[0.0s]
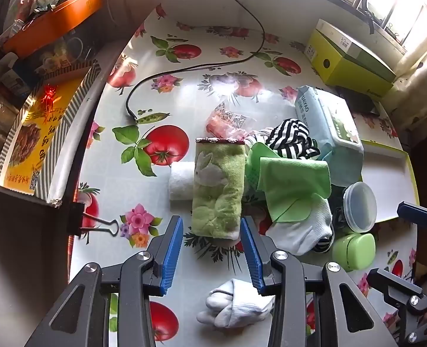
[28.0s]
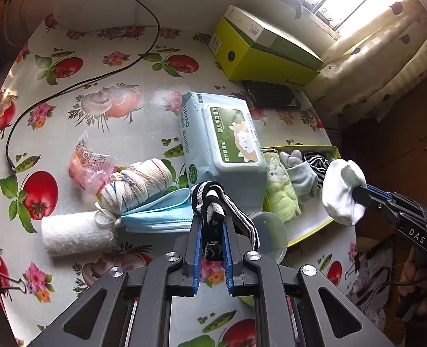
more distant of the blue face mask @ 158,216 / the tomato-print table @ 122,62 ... tomato-print table
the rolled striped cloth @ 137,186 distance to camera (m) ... 0.176
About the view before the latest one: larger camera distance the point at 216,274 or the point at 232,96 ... point at 232,96
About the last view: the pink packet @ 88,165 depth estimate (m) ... 0.170
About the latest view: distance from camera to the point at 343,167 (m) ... 0.156
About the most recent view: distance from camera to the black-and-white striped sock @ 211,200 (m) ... 0.117
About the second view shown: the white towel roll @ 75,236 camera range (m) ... 0.149
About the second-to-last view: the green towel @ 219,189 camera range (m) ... 0.192
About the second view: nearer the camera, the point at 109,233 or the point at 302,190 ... point at 109,233
